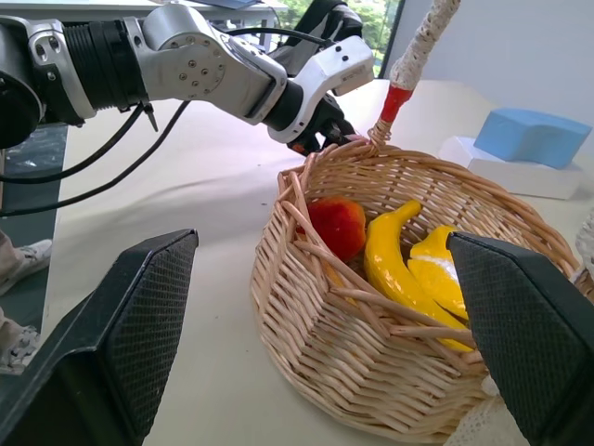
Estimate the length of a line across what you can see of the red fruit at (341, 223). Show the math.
Physical span: about 5.3 cm
Opposite edges: (324, 198), (361, 251)
Span in the image = sqrt((361 - 324)^2 + (251 - 198)^2) = 65 px
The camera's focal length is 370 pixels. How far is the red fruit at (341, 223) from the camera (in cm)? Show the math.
Depth = focal length * physical span / span in the image = 370 * 5.3 / 65 = 30.2 cm
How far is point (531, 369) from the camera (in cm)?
6.7
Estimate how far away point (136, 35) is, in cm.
23.6
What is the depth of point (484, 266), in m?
0.085
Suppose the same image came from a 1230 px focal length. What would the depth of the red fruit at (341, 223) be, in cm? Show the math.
Depth = focal length * physical span / span in the image = 1230 * 5.3 / 65 = 100.3 cm
